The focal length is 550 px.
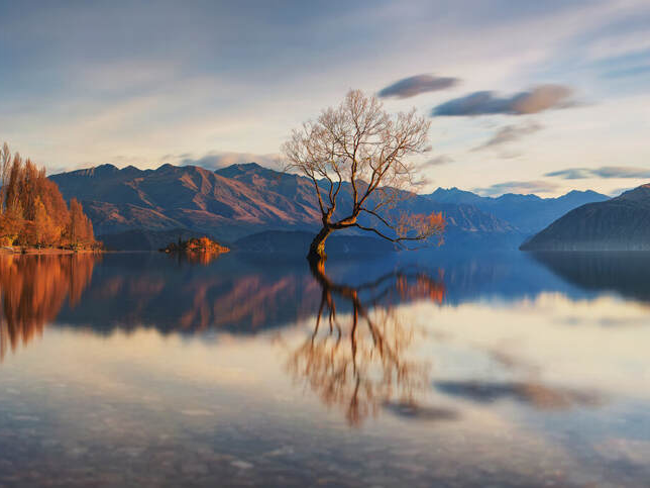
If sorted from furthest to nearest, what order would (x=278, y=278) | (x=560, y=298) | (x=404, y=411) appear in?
1. (x=278, y=278)
2. (x=560, y=298)
3. (x=404, y=411)

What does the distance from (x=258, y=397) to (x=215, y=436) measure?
1.59m

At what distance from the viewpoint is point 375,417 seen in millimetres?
6596

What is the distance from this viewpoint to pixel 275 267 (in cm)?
5472

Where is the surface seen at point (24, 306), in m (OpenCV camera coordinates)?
(-9.42, 1.97, 18.02)

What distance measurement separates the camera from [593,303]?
20692 millimetres

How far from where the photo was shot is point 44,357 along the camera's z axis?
1037cm

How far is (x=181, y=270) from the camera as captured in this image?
4522 cm

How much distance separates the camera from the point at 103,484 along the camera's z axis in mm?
4954

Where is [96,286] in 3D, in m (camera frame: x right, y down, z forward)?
(-10.81, 2.02, 27.00)

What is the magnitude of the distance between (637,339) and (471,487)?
9970 millimetres

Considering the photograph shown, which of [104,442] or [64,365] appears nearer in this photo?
[104,442]

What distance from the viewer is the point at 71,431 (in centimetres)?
628

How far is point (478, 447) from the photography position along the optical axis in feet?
18.8

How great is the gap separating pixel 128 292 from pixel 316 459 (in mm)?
20409

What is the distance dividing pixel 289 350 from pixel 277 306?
812 cm

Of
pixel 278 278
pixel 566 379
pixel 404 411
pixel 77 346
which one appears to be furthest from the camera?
pixel 278 278

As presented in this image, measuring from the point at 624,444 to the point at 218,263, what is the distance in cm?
6088

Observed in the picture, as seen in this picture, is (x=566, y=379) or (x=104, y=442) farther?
(x=566, y=379)

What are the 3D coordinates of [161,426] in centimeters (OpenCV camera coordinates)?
(-184, 208, 642)

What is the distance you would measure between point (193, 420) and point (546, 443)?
401 centimetres

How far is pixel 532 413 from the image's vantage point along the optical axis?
22.7 feet

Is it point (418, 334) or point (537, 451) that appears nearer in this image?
point (537, 451)
